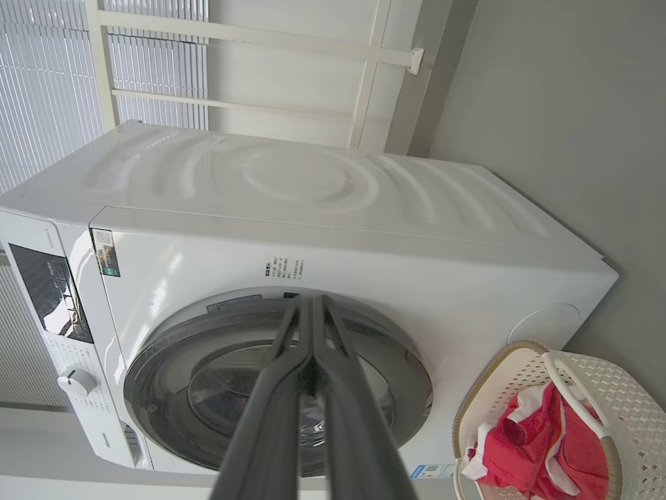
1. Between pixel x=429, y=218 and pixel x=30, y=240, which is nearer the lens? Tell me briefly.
I'd say pixel x=30, y=240.
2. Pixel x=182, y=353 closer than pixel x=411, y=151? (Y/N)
Y
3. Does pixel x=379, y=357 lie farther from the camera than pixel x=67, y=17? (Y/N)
N
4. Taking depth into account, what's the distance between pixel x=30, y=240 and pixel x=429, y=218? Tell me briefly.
Approximately 54.0 cm.
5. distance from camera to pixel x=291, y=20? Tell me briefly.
Maybe 117.3 cm.
